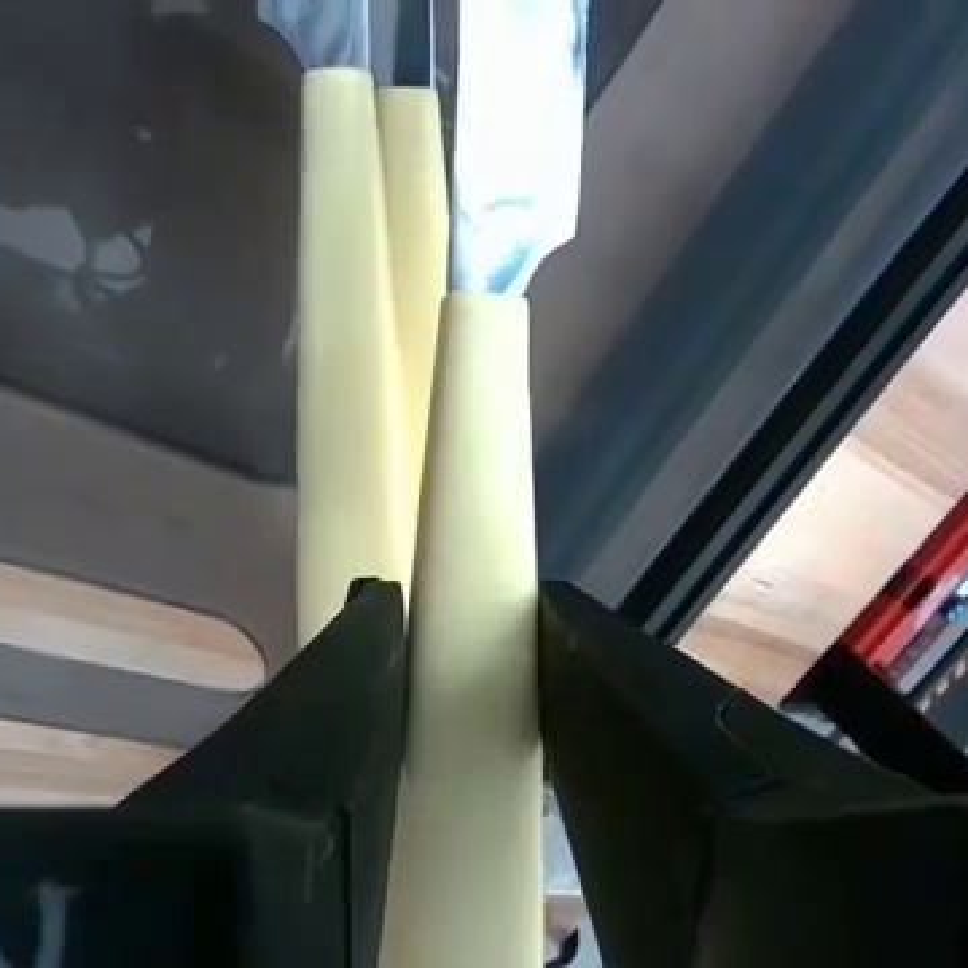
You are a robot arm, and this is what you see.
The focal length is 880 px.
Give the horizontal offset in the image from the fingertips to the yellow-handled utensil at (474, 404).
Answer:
Left by 0.2cm
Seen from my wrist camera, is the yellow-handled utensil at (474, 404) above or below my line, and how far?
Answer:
Up by 2.8cm
